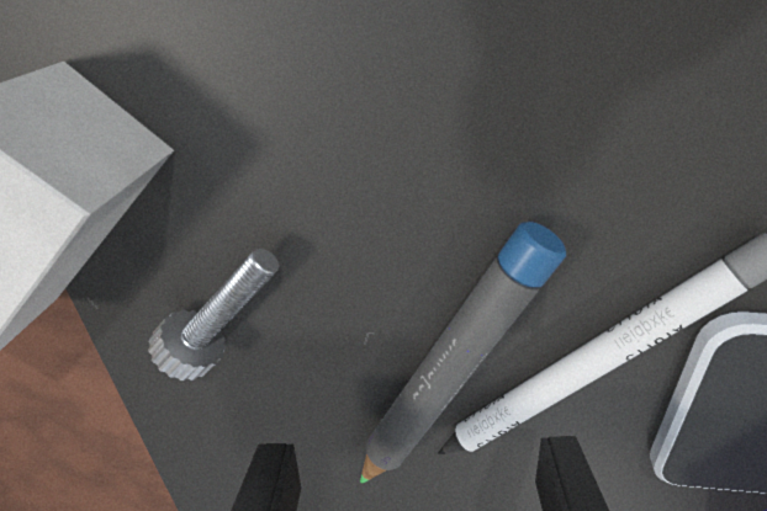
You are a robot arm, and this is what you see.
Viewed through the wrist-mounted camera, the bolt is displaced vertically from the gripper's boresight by 3 centimeters up.
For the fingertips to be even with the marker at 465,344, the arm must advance 1 centimeter.
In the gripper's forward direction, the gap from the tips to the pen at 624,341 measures 1 centimeter.
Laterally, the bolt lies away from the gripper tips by 6 centimeters to the left.
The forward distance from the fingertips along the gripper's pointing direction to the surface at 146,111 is 3 centimeters.
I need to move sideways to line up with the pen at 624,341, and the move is 6 centimeters to the right.
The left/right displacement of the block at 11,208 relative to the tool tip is 8 centimeters to the left.
